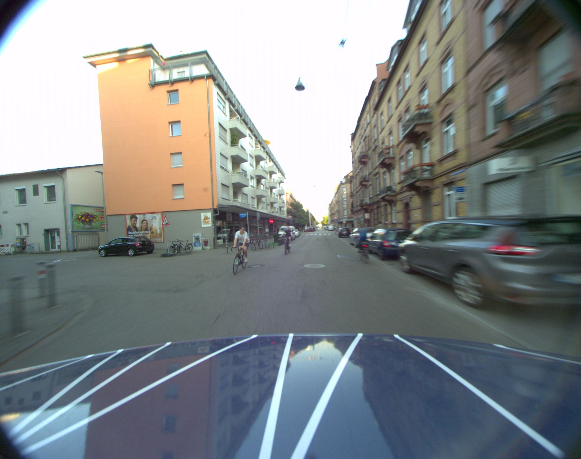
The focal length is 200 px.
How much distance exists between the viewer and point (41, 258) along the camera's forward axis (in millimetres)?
17197

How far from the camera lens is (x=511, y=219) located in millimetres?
8084

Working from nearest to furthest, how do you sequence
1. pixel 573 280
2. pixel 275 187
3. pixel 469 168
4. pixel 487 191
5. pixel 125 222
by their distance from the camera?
pixel 573 280 < pixel 487 191 < pixel 469 168 < pixel 125 222 < pixel 275 187

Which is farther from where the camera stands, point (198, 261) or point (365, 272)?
point (198, 261)

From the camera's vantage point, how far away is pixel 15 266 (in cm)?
1346

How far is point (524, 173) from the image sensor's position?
690cm

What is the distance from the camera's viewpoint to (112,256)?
16.0 metres

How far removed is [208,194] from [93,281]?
1088 centimetres

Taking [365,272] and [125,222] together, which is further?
[125,222]

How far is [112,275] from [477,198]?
16659 millimetres

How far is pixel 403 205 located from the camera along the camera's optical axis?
59.0 ft

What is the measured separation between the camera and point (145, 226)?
60.6ft

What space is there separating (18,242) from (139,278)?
91.0ft

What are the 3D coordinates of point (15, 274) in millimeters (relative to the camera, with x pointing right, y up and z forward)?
(-13914, -2161, 10267)

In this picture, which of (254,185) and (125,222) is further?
(254,185)

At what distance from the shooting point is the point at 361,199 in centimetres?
3623

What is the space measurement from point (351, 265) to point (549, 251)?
6027 mm

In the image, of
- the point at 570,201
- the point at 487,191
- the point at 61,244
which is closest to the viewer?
the point at 570,201

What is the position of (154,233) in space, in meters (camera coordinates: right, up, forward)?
(-12.30, -0.18, 18.35)

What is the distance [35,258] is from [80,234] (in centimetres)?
434

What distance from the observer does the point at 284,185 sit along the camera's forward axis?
51.8 metres

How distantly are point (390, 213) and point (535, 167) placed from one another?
14722 mm

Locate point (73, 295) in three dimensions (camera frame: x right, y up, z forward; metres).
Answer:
(-6.46, -1.88, 6.04)
